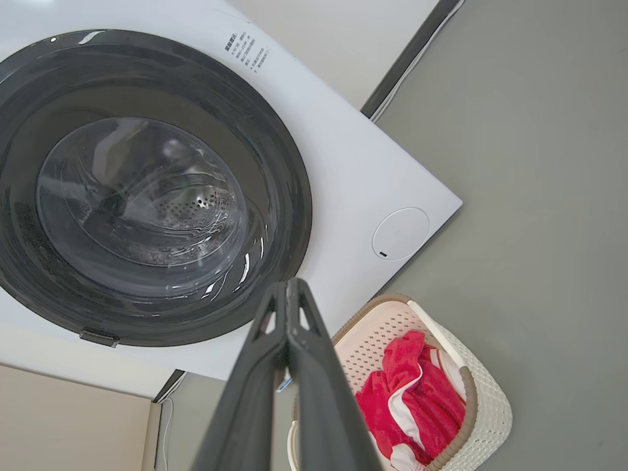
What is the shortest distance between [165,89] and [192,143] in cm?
8.6

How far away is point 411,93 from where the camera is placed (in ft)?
3.410

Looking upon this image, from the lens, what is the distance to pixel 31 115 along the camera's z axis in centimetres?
38.9

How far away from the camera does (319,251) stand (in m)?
0.624

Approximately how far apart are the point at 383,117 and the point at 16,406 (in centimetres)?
194.5

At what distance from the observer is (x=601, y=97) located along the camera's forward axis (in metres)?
0.568

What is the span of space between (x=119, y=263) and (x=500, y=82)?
89.5cm

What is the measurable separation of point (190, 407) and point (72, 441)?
0.588m

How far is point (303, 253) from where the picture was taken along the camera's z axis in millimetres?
585

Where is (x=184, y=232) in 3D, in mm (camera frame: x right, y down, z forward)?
(-242, -6, 583)

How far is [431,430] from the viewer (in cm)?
41.0

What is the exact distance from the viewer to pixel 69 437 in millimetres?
1269

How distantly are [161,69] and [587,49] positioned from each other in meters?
0.738

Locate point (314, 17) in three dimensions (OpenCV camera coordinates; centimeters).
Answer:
(0.1, -64.5, 99.9)

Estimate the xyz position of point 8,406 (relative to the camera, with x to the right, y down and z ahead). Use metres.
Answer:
(-1.367, 0.762, 1.222)

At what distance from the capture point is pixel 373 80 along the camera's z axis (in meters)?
1.132

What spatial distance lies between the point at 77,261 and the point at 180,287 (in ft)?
0.596

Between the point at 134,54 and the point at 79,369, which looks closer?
the point at 134,54

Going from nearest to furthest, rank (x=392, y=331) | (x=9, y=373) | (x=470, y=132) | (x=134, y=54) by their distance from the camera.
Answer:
1. (x=134, y=54)
2. (x=392, y=331)
3. (x=470, y=132)
4. (x=9, y=373)

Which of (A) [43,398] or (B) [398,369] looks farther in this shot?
(A) [43,398]

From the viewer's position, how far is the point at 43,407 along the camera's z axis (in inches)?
50.85

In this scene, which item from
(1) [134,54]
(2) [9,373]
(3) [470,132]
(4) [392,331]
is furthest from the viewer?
(2) [9,373]

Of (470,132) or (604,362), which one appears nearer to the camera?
(604,362)
